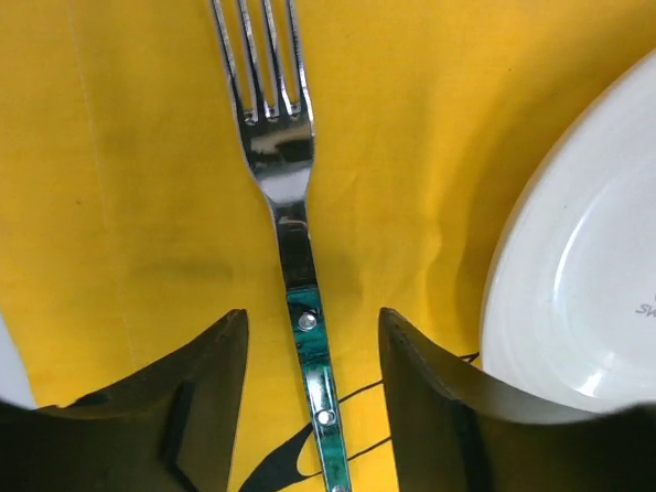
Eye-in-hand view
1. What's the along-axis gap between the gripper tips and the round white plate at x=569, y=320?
0.013 m
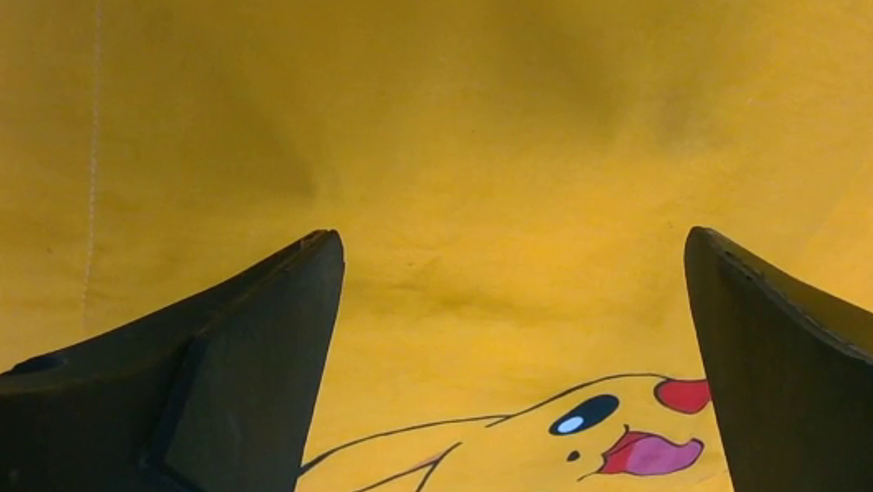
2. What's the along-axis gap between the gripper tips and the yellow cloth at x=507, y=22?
0.030 m
